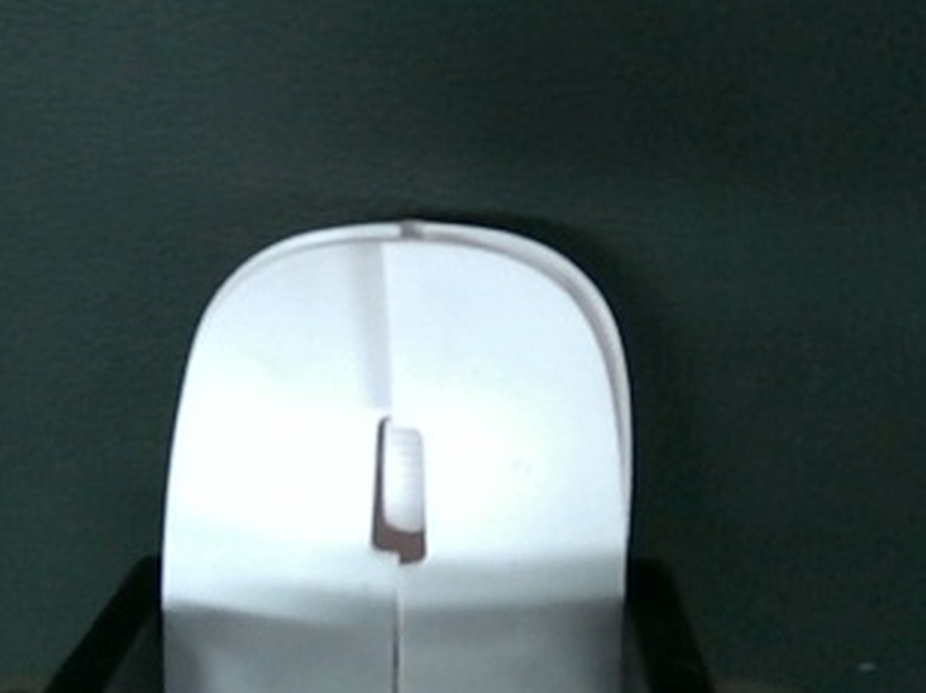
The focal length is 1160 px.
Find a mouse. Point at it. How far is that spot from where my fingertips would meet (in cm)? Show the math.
Where the fingertips would meet: at (399, 656), depth ≈ 16.4 cm
Mouse: at (398, 482), depth ≈ 13.4 cm
Forward = object depth - fingertip depth = 13.4 - 16.4 = -3.0 cm
Right of the fingertips ≈ 0.2 cm
Down from the fingertips ≈ -3.2 cm
Straight-line distance = √(forward² + right² + down²) = √((-3.0)² + 0.2² + (-3.2)²) = 4.4 cm
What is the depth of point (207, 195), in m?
0.160
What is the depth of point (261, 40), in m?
0.155
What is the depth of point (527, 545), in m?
0.135
